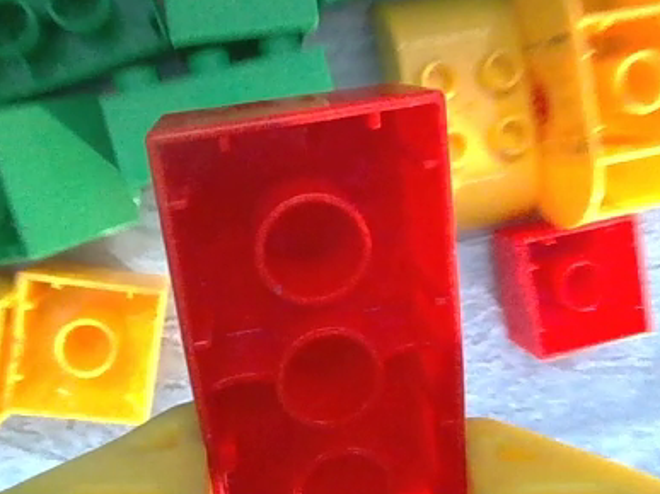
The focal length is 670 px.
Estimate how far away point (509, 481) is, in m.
0.070
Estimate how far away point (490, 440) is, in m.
0.080
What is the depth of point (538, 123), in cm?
16.4
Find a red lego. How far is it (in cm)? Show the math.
Location: (307, 206)
Edge pixels: (190, 369), (459, 334)
Apparent size = √((459 − 190)² + (369 − 334)²) = 271 px
True size ≈ 3.0 cm
Distance from the camera = focal length × true size ÷ apparent size = 670 × 3.0 ÷ 271 = 7.4 cm
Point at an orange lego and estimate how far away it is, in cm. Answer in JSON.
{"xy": [609, 24], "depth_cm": 14.6}
